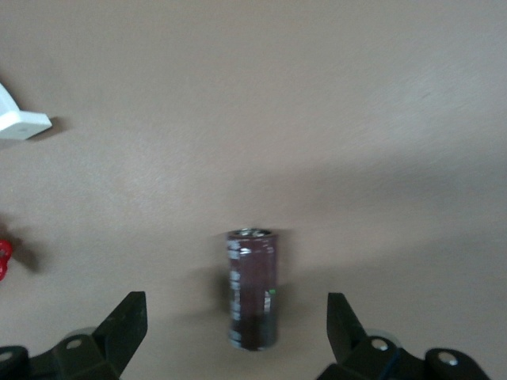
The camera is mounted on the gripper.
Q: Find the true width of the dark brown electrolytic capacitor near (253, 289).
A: About 2.4 cm
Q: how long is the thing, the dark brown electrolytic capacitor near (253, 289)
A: About 6.5 cm
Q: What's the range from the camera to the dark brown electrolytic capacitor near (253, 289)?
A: About 16.2 cm
